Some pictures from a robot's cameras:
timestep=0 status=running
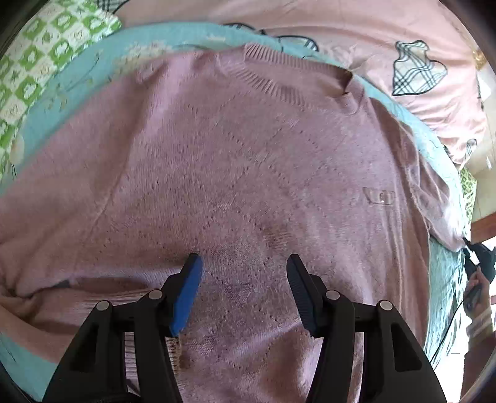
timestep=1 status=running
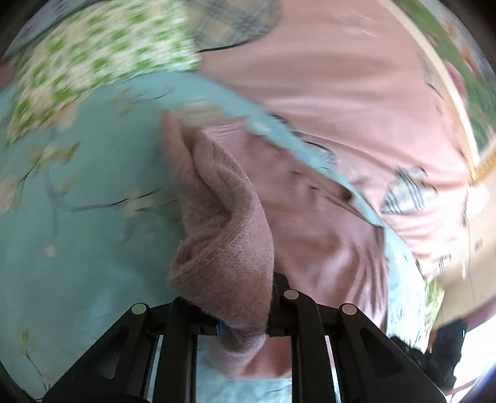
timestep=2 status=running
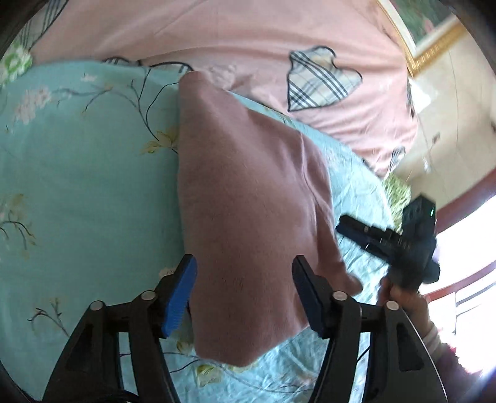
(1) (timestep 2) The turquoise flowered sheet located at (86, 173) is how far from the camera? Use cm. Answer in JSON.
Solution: {"value_cm": 14.5}
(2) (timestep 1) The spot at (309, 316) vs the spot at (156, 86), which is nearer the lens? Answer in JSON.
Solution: {"value": "spot at (309, 316)"}
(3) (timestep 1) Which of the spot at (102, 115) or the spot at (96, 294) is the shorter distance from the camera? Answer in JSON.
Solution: {"value": "spot at (96, 294)"}
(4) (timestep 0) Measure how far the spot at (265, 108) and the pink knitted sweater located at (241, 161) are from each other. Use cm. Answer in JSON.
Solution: {"value_cm": 6.7}
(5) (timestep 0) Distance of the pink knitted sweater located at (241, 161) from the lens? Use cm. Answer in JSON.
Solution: {"value_cm": 15.6}
